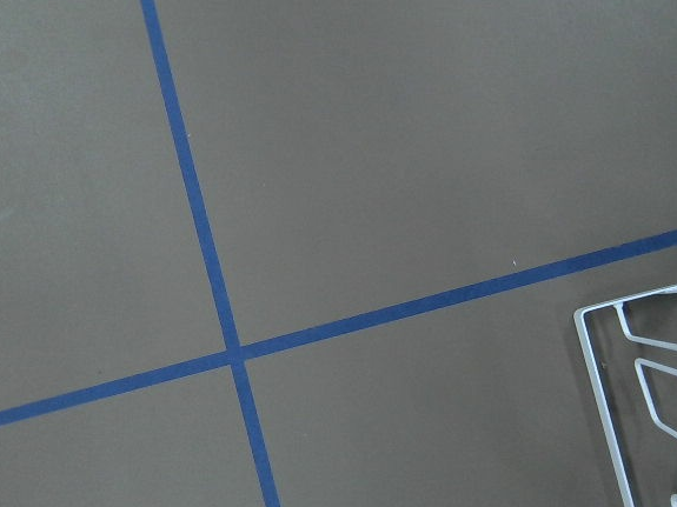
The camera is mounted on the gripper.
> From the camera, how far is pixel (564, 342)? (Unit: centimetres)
approximately 36.2 centimetres
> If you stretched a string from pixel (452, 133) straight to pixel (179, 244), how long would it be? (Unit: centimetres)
approximately 21.1 centimetres
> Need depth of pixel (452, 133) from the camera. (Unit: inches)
approximately 15.1 inches
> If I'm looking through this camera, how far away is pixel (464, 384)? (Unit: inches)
approximately 14.5 inches
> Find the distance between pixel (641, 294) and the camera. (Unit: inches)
approximately 13.7 inches
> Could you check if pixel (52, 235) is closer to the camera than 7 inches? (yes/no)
no
